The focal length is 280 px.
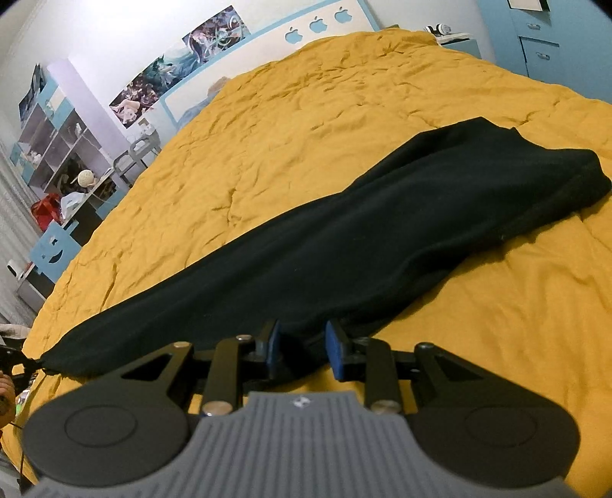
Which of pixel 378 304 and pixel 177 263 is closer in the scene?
pixel 378 304

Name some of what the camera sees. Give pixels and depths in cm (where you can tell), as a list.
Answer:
- white headboard (317, 27): 138.6 cm
- yellow bedspread (325, 114)

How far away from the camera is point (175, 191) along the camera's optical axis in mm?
806

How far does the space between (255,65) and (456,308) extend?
6.456 feet

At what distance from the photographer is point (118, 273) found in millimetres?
565

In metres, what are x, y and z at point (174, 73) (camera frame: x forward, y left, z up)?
(1.654, 0.938, 1.342)

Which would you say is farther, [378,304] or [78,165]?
[78,165]

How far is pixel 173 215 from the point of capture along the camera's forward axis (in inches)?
24.51

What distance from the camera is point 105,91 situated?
1.70m

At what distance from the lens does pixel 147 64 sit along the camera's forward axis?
1584 mm

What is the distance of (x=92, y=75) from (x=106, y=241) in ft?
6.52

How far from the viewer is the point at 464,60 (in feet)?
1.87

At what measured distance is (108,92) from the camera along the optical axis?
170.1 centimetres

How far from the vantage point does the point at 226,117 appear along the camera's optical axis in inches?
48.08

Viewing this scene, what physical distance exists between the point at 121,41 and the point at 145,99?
1.891 feet

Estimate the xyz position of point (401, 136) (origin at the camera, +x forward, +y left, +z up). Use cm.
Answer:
(34.9, -13.1, 16.2)

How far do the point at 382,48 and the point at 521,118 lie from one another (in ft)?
3.37

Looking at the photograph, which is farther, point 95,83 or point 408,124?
point 95,83
